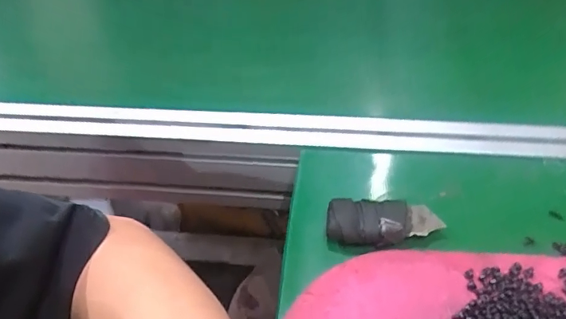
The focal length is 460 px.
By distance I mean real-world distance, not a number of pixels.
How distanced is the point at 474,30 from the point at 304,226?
2.445 ft

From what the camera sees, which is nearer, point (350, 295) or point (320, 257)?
point (350, 295)

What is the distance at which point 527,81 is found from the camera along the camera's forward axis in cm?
98.2

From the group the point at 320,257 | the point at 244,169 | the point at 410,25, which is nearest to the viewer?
the point at 320,257

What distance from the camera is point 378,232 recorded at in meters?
0.283

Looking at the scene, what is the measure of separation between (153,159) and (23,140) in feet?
0.406

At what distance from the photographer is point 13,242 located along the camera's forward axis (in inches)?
9.22

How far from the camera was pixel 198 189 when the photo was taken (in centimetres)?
43.0

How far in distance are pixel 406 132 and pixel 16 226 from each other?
0.926 ft

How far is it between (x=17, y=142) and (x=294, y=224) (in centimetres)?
28.4

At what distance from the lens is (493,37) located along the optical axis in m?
0.914

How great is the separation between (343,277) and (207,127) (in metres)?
0.190

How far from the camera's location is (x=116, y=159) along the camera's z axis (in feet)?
1.360

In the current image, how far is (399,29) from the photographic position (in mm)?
742

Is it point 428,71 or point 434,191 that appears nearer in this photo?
point 434,191

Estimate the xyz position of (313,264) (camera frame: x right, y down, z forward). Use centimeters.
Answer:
(1.9, 6.5, 28.2)

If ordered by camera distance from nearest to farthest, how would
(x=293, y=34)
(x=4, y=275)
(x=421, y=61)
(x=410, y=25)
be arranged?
1. (x=4, y=275)
2. (x=293, y=34)
3. (x=410, y=25)
4. (x=421, y=61)

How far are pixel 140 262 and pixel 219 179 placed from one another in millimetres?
176

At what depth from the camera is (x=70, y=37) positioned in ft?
2.953

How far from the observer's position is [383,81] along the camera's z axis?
32.81 inches

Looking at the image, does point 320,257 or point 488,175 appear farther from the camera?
point 488,175

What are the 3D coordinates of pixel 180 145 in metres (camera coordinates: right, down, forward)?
(-0.087, -0.012, 0.386)

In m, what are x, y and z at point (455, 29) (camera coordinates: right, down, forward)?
(0.326, -0.246, 0.860)
